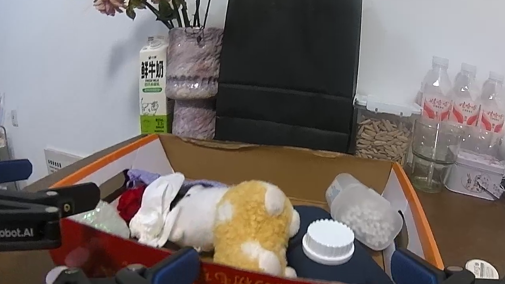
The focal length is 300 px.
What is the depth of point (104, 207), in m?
0.213
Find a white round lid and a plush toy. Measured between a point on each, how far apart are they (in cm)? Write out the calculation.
White round lid: at (327, 241), depth ~ 21.4 cm
Plush toy: at (256, 221), depth ~ 20.8 cm
Difference across the image ~ 5.3 cm
Depth difference = 21.4 - 20.8 = 0.6 cm
Straight-line distance = sqrt(difference across the image**2 + depth difference**2) = sqrt(5.3**2 + 0.6**2) = 5.3 cm
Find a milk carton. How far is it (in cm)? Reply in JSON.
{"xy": [155, 107], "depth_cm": 60.0}
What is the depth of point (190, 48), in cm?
50.3
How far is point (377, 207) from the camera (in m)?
0.261
